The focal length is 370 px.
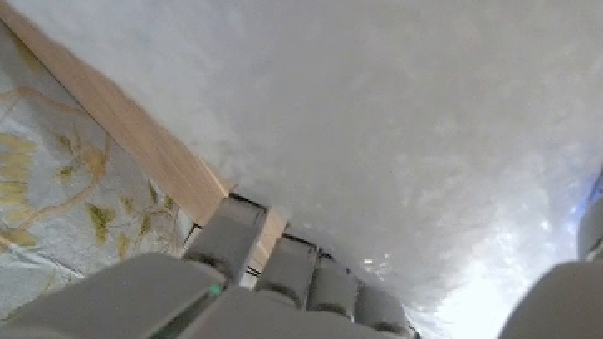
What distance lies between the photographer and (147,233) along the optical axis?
0.606m

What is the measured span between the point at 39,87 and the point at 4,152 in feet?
0.231

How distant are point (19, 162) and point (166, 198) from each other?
242mm

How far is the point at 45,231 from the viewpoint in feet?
1.475

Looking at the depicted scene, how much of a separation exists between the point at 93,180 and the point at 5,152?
0.101 metres

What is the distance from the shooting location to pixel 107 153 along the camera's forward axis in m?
0.525

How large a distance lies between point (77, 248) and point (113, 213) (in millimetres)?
65

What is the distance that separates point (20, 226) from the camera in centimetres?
42.7

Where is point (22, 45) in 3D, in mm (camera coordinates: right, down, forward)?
(-262, -104, 425)

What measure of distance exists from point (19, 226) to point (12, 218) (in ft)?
0.034

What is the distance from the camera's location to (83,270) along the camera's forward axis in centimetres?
49.4

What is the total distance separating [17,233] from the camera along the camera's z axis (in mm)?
424

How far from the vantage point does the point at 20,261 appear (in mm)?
428

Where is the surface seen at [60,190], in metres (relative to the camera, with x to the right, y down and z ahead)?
(-0.263, 0.026, 0.463)

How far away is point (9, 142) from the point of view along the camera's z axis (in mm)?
414

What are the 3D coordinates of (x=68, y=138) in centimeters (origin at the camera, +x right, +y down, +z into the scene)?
(-25.4, -2.6, 47.1)

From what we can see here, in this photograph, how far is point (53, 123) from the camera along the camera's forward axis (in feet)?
1.484
